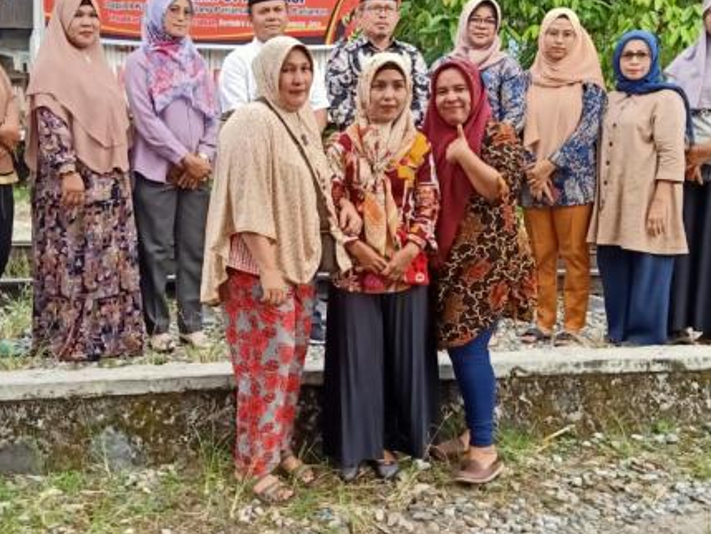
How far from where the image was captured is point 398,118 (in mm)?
2911

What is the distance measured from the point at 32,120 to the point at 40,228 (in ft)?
1.48

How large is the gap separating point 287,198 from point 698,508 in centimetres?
170

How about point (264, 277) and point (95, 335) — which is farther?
point (95, 335)

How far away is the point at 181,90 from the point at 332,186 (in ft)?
3.86

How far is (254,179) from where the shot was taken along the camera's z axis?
2.73 meters

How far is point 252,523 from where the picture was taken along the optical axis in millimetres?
2786

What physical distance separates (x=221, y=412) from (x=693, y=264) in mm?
2391

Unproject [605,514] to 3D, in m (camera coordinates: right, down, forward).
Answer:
(0.81, 0.80, 3.00)

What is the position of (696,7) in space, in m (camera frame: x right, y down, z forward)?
(3.25, -2.50, 8.64)

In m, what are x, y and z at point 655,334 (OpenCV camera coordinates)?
(1.34, 0.30, 4.11)

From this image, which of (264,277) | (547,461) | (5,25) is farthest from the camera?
(5,25)

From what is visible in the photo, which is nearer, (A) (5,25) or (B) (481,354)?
(B) (481,354)

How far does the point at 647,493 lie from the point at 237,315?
60.1 inches

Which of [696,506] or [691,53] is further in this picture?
[691,53]

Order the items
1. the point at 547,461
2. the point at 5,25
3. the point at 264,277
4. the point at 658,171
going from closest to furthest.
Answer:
the point at 264,277 < the point at 547,461 < the point at 658,171 < the point at 5,25

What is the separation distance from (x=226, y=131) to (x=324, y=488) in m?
1.25

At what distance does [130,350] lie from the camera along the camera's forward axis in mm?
3704

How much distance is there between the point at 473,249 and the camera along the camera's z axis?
3.01 meters

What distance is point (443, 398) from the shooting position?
3.42 meters

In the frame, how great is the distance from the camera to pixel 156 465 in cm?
309

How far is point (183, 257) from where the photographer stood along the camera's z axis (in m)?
3.98

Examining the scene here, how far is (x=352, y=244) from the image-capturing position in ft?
9.49
